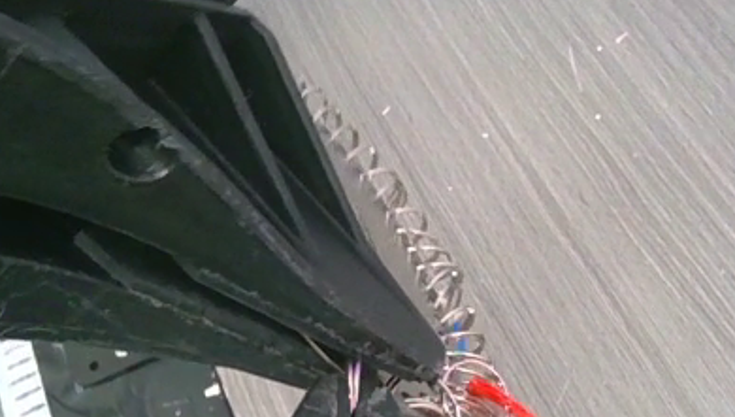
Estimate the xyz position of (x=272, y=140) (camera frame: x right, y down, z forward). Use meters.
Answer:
(-0.019, -0.013, 0.168)

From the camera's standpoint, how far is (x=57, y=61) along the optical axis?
0.095 m

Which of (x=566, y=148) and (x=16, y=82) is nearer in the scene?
(x=16, y=82)

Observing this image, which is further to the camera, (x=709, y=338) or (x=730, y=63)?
(x=730, y=63)

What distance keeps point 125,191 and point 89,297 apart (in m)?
0.021

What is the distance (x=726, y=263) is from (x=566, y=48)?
0.184 metres

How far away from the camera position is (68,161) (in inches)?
4.13

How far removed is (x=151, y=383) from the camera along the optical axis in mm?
479

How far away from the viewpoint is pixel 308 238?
5.79 inches

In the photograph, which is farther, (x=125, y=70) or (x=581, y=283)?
(x=581, y=283)

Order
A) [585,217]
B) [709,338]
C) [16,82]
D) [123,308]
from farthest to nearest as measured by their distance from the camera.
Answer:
[585,217] → [709,338] → [123,308] → [16,82]

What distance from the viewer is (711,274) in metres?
0.473

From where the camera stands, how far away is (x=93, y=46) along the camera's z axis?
0.410ft

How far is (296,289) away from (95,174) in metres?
0.040

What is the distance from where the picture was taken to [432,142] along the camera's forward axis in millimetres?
546

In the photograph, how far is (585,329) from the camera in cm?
46.6

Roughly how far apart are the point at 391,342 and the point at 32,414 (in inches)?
15.89

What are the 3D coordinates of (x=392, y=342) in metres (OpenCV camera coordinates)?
(0.005, 0.025, 0.149)

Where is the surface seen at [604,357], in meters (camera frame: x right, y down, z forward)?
(0.134, 0.085, 0.456)

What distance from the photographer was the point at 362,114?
565 millimetres

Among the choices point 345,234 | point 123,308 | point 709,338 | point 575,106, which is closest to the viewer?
point 123,308

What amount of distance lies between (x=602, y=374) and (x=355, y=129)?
22.8 centimetres
